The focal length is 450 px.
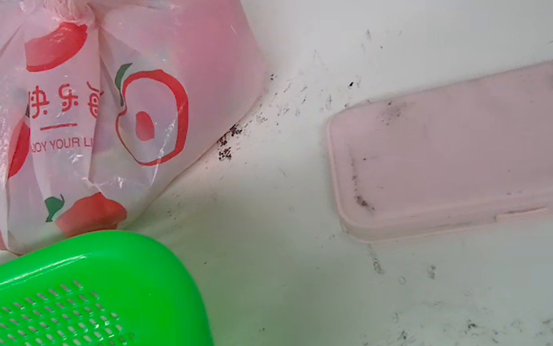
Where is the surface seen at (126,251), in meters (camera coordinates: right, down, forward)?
(-0.079, 0.038, 0.225)

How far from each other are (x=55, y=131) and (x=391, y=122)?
0.221 meters

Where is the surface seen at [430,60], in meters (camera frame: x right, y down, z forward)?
(0.119, -0.083, 0.367)

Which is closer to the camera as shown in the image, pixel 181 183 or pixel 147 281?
pixel 147 281

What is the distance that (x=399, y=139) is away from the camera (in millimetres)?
300

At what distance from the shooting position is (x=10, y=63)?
0.293 m

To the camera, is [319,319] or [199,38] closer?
[319,319]

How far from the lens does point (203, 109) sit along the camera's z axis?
0.308 metres

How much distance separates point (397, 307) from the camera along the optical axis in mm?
276

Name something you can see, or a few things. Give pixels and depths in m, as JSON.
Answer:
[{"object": "fruit", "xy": [204, 32], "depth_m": 0.315}, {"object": "thin crinkled plastic bag", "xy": [81, 109], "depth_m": 0.278}]

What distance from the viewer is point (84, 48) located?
0.285 m

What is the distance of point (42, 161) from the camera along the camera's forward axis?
281 millimetres

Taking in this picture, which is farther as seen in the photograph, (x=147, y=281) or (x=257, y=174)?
(x=257, y=174)

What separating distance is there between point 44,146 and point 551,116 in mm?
315

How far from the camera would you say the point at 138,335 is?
0.278m

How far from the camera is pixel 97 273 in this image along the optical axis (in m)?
0.237

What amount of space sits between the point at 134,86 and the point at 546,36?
304 mm

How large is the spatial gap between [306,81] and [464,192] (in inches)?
6.57
